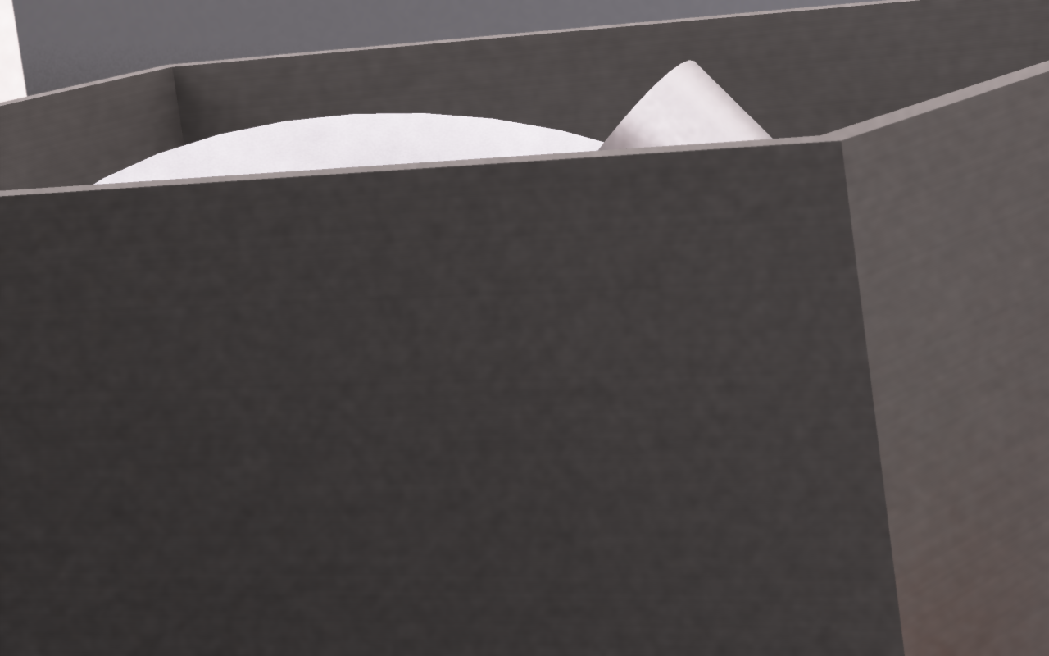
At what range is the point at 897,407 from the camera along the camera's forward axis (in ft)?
2.289

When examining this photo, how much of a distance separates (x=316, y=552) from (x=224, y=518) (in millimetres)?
24

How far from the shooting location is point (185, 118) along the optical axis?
113.8cm

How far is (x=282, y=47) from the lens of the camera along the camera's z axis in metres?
1.769

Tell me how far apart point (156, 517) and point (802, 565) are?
0.520 ft

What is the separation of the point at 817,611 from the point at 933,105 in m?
0.102

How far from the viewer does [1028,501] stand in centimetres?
74.3

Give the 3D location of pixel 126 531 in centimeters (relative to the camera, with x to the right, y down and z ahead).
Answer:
(-8.6, 4.4, 79.7)

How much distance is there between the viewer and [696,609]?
72.1cm

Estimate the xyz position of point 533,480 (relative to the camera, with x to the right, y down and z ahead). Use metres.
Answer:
(0.002, 0.030, 0.736)

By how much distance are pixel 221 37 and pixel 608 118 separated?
2.492 feet

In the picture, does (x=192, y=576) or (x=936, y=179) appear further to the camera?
(x=192, y=576)

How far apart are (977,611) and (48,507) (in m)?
0.212

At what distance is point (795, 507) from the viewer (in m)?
0.704

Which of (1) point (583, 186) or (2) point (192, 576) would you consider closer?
(1) point (583, 186)

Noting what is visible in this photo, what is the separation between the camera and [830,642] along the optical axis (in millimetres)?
706

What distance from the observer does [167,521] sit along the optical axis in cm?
79.0

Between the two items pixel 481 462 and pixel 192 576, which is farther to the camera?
pixel 192 576

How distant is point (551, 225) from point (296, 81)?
0.401 meters

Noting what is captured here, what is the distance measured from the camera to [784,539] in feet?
2.318

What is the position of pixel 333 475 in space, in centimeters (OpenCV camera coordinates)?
(-4.0, 3.1, 76.3)
